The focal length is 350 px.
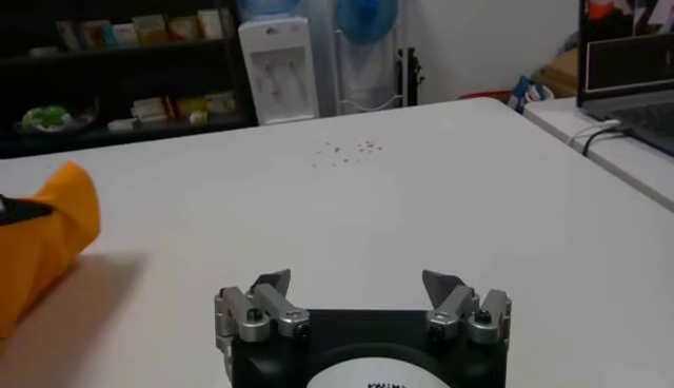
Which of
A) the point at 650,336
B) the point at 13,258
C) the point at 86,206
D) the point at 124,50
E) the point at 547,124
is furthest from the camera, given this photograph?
the point at 124,50

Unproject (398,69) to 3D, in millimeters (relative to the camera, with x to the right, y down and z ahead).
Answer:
(305, -679, 1838)

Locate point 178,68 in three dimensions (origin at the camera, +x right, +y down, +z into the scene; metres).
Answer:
(-0.855, -0.682, 1.824)

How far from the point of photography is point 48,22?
168.7cm

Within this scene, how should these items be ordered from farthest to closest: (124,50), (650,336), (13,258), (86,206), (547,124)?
(124,50)
(547,124)
(86,206)
(13,258)
(650,336)

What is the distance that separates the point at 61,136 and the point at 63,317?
72.14 inches

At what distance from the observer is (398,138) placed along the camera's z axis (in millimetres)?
581

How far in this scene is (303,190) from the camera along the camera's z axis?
0.474 m

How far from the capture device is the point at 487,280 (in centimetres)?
31.1

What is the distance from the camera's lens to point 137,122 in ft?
5.827

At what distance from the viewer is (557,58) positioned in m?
1.863

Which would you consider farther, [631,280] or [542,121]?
[542,121]

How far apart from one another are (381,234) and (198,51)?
5.882 feet

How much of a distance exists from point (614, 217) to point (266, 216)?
15.16 inches

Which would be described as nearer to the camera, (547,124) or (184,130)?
(547,124)

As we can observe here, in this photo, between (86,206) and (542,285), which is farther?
(86,206)

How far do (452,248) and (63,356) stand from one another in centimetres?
35.9

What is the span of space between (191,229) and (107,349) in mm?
161

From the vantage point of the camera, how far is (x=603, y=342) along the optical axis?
9.99 inches

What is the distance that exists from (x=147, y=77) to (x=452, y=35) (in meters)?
1.631

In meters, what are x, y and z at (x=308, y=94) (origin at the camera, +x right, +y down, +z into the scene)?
(-0.151, -0.476, 1.605)

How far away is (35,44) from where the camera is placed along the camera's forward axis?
173.0 centimetres

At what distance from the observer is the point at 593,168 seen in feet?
1.467
